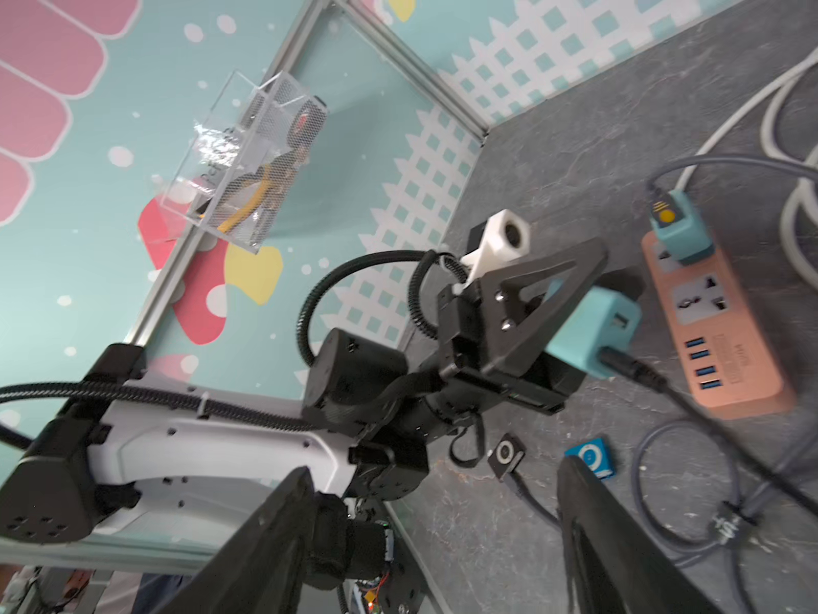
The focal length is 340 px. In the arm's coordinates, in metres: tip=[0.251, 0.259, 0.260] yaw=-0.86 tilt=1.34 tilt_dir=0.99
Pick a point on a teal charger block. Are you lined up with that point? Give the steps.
Teal charger block: pixel (603, 323)
Spot straight below the gripper: (749, 576)
Offset right in the image ~ 0.032 m (as if seen from straight overhead; perspective puts the point's pixel left of the landing spot)
Offset up in the image ~ 0.078 m
Image right, in the arm's axes = (cos(yaw), sin(yaw)) = (cos(-0.86), sin(-0.86)) = (0.652, -0.758)
Image up, in the arm's axes = (-sin(yaw), cos(yaw)) = (0.758, 0.652)
Move = offset right * image right + offset up * image up = 0.032 * (0.652, -0.758) + 0.078 * (0.758, 0.652) = (0.080, 0.027) m
Target = tip + move = (0.251, 0.259) + (0.080, 0.027) = (0.331, 0.286) m
Distance to move = sqrt(0.080**2 + 0.027**2) = 0.084 m
Lined up (within 0.02 m)? 0.084 >= 0.02, so no
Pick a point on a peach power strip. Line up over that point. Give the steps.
Peach power strip: pixel (735, 378)
Spot straight below the gripper: (749, 576)
Offset right in the image ~ 0.052 m (as if seen from straight overhead; perspective puts the point's pixel left of the landing spot)
Offset up in the image ~ 0.095 m
Image right, in the arm's axes = (cos(yaw), sin(yaw)) = (cos(-0.86), sin(-0.86)) = (0.652, -0.758)
Image up, in the arm's axes = (-sin(yaw), cos(yaw)) = (0.758, 0.652)
Move = offset right * image right + offset up * image up = 0.052 * (0.652, -0.758) + 0.095 * (0.758, 0.652) = (0.106, 0.023) m
Target = tip + move = (0.251, 0.259) + (0.106, 0.023) = (0.357, 0.282) m
Distance to move = sqrt(0.106**2 + 0.023**2) = 0.108 m
Lined up before the move (within 0.02 m)? 0.108 >= 0.02, so no
